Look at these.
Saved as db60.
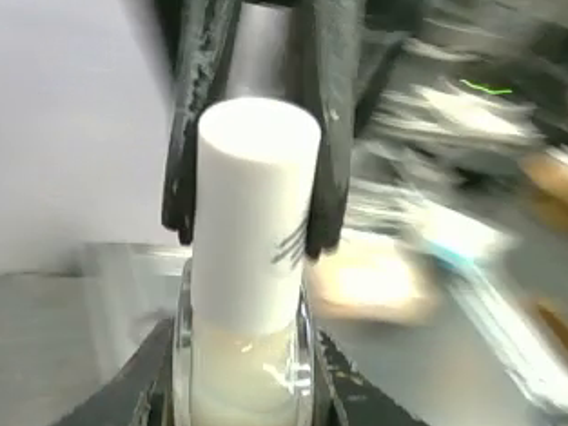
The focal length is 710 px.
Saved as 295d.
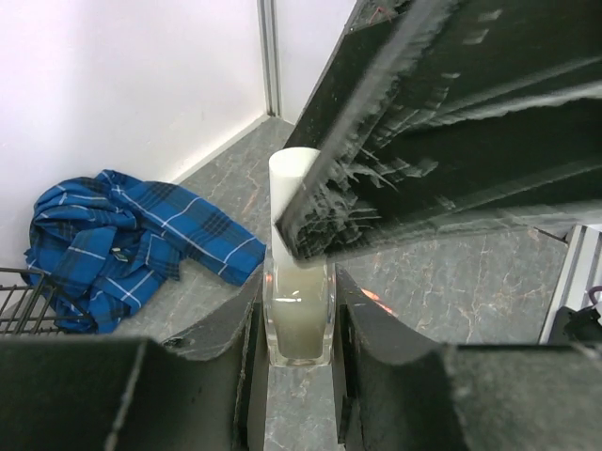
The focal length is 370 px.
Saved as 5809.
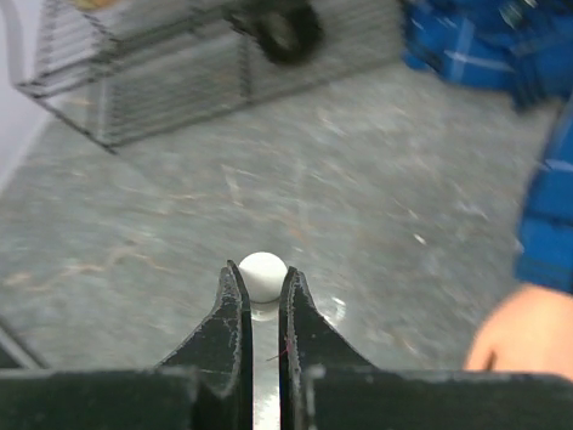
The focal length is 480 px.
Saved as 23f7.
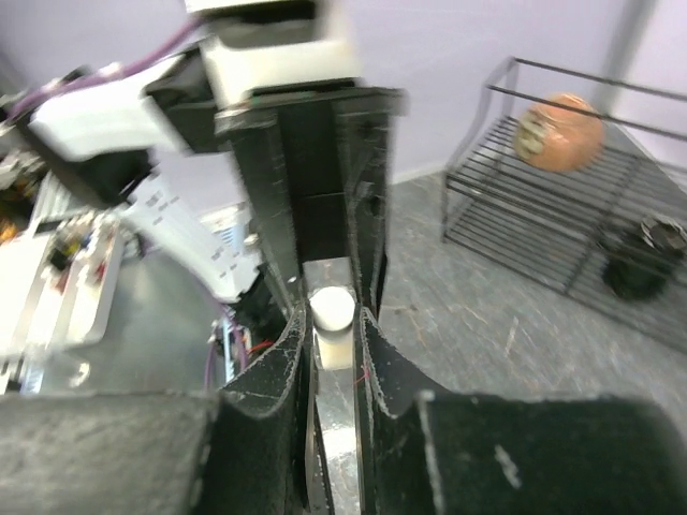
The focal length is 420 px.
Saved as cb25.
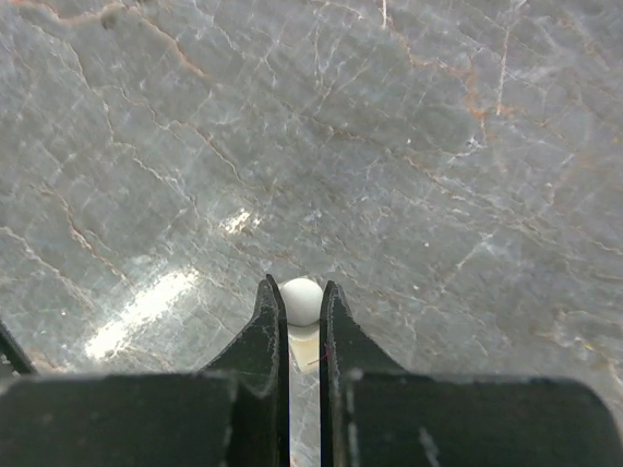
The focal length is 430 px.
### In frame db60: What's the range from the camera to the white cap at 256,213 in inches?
About 3.7 in.

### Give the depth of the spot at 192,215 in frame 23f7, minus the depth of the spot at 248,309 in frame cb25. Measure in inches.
11.3 in.

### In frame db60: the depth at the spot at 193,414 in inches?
About 4.3 in.

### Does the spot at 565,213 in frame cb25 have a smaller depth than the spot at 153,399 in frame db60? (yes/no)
No.

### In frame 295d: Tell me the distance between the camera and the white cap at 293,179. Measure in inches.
About 3.5 in.

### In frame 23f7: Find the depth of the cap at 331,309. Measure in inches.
About 6.0 in.

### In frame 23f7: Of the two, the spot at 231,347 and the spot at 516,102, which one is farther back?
The spot at 516,102.

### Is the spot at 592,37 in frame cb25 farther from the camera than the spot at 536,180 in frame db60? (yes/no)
No.

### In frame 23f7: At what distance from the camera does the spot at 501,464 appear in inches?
About 1.2 in.

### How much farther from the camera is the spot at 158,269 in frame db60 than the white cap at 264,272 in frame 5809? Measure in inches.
28.2 in.

